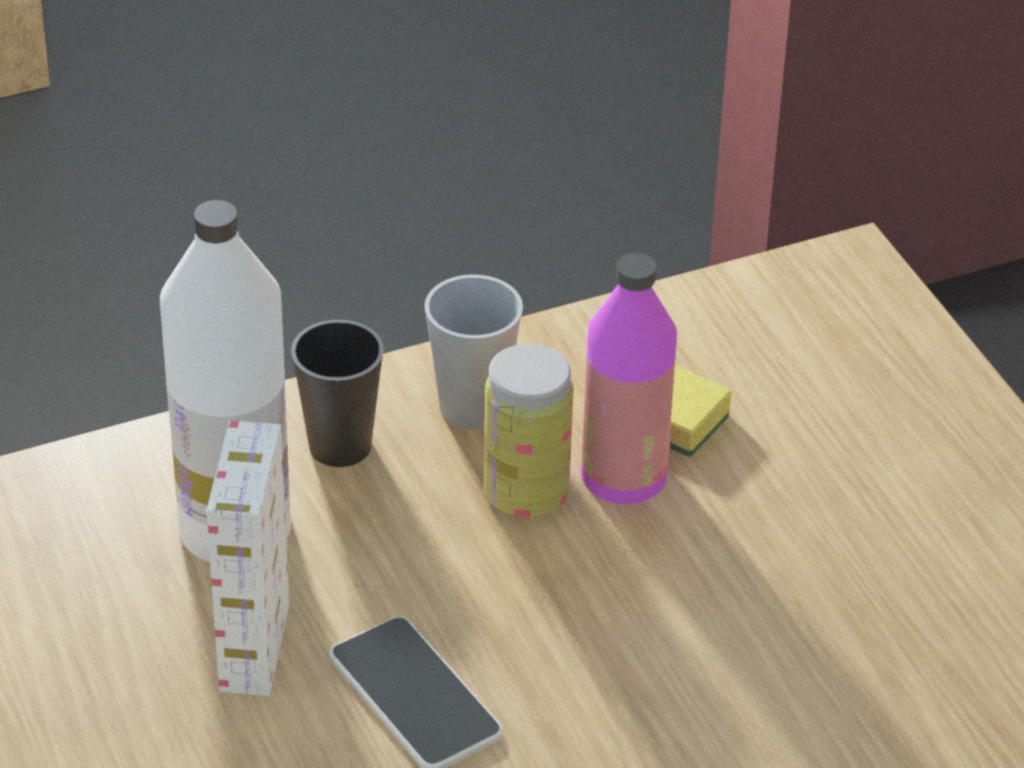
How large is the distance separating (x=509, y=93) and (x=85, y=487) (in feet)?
6.809

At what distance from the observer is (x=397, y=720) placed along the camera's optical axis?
213.6 cm

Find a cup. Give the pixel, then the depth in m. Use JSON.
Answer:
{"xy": [469, 341], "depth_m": 2.307}

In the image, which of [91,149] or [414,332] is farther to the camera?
[91,149]

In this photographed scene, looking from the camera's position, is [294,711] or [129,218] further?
[129,218]

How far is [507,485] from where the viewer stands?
228.3 centimetres

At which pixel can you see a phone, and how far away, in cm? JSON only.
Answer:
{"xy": [416, 693], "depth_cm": 215.6}

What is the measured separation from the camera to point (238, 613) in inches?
82.94

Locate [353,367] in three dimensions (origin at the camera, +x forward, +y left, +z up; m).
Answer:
(2.345, 0.127, 0.013)

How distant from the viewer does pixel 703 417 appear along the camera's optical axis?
235.6 cm

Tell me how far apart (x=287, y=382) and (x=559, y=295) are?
5.148 feet

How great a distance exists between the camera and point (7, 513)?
7.550 ft

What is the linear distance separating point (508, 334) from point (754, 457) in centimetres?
22.6

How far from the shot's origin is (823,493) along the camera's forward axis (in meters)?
2.335

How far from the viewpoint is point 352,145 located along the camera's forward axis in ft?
13.805

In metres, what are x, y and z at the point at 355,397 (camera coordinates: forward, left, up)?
(2.290, 0.122, -0.011)

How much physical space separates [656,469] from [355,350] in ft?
0.844

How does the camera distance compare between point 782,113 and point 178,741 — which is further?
point 782,113

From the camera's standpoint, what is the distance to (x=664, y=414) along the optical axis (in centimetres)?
227.5
